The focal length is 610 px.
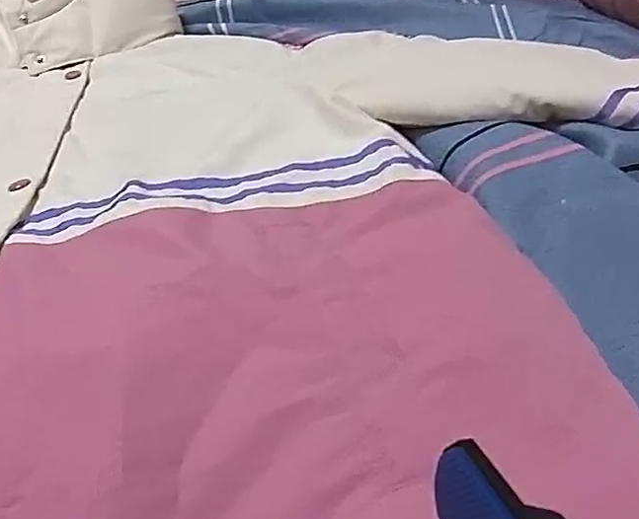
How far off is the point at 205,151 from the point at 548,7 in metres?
0.574

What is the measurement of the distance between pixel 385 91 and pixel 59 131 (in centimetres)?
22.6

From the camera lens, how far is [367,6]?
0.646 metres

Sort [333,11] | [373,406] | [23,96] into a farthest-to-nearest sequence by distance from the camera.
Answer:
[333,11], [23,96], [373,406]

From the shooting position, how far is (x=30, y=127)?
408mm

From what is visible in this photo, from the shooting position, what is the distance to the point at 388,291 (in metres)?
0.223

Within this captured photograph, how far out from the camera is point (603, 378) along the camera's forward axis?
0.600ft

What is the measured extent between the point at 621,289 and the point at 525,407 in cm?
9.7

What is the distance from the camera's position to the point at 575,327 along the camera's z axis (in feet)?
0.664

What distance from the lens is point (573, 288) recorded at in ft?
0.802

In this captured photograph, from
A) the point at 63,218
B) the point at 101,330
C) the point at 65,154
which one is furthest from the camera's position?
the point at 65,154

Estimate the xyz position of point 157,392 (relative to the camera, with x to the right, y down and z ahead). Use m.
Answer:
(-0.050, 0.042, 0.182)

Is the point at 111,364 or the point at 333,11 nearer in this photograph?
the point at 111,364

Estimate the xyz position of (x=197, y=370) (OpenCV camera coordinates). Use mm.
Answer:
(-39, 36, 191)

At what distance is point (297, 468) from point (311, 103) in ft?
0.857

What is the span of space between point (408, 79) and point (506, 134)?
0.087 m

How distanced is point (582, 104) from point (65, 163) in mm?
325

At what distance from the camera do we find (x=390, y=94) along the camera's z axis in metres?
0.371

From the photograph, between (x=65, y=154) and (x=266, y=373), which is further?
(x=65, y=154)

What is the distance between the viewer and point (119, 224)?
272 millimetres

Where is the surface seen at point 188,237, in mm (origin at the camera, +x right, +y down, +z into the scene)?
(-57, -10, 259)

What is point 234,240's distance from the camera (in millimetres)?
255

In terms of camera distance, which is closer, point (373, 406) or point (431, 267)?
point (373, 406)
